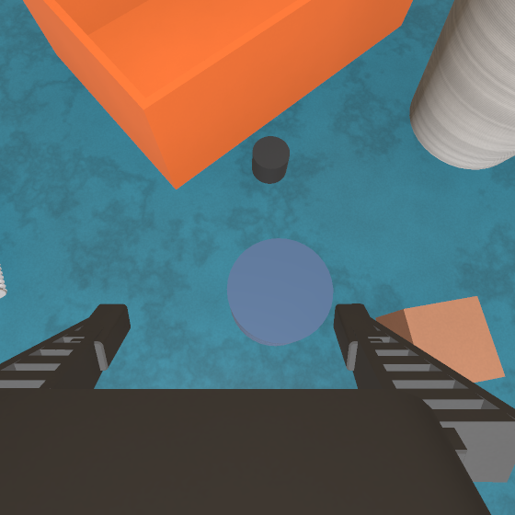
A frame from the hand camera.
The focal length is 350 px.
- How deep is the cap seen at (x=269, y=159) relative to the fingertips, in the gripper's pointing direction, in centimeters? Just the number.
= 5.0
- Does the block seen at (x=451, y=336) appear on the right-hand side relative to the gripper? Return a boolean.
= True
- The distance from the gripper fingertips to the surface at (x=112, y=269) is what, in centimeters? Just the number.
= 6.0
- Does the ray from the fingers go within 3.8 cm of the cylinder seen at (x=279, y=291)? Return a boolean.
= True
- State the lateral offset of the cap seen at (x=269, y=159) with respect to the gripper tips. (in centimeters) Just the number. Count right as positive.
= +1.4
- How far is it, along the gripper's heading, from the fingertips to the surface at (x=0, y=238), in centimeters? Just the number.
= 3.5
